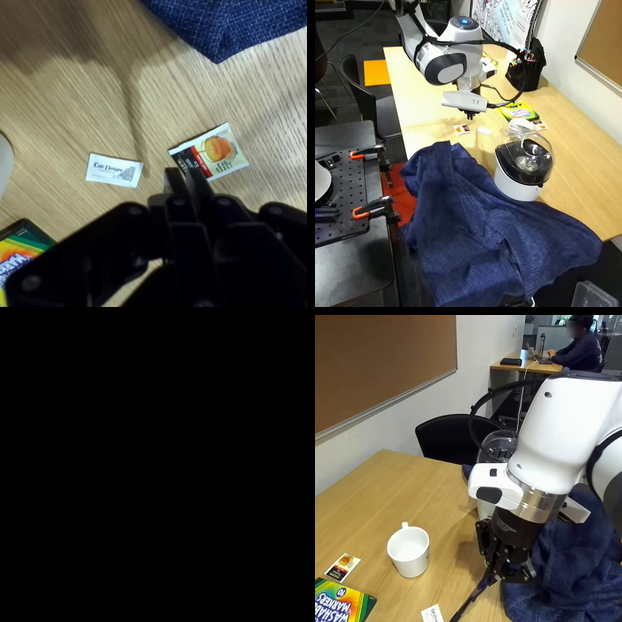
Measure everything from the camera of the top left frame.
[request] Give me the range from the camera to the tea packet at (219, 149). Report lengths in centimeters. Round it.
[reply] The camera is 31 cm from the tea packet at (219, 149).
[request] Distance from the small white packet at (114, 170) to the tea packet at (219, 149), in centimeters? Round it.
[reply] 11 cm
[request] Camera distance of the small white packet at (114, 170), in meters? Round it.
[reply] That's 0.33 m.
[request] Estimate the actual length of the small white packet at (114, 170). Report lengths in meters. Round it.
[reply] My estimate is 0.06 m.
